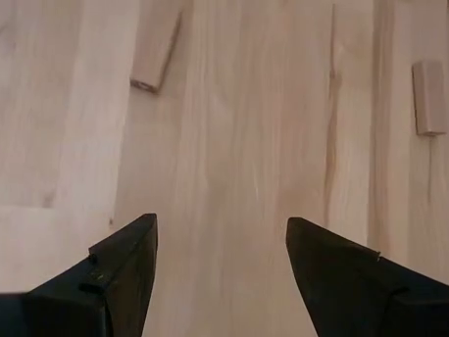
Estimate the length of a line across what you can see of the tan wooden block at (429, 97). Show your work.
Physical size ≈ 8.3 cm
Edge pixels: (427, 60), (432, 135)
Size in pixels = √((432 - 427)² + (135 - 60)²) = 75 px
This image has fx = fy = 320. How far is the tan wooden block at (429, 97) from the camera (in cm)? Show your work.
Depth = focal length × physical size / size in pixels = 320 × 8.3 / 75 = 35.4 cm
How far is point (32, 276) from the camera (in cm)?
23.7
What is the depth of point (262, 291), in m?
0.27
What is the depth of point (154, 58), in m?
0.28
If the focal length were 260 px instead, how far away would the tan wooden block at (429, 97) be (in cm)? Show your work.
Depth = focal length × physical size / size in pixels = 260 × 8.3 / 75 = 28.8 cm
